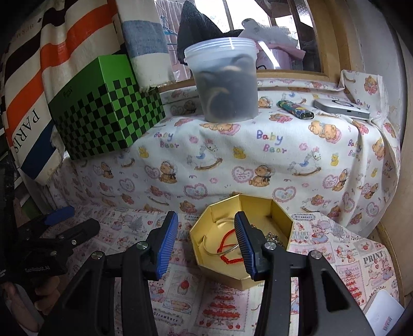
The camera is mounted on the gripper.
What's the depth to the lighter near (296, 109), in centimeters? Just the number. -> 17.3
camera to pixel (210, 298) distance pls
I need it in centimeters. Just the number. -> 14.3
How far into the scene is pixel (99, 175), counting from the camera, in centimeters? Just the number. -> 26.9
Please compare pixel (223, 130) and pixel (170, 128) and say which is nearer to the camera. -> pixel (223, 130)
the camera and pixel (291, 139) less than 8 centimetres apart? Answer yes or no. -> No
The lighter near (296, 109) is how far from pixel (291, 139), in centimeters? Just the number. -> 5.2
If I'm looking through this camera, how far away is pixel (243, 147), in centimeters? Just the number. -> 18.1
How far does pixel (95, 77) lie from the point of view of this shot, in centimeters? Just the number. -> 13.3
